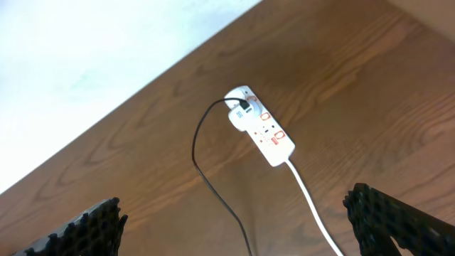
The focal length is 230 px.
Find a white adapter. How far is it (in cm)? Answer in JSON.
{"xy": [252, 119], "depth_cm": 49.8}
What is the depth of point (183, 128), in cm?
60.7
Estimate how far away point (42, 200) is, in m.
0.686
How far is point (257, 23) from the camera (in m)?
0.641
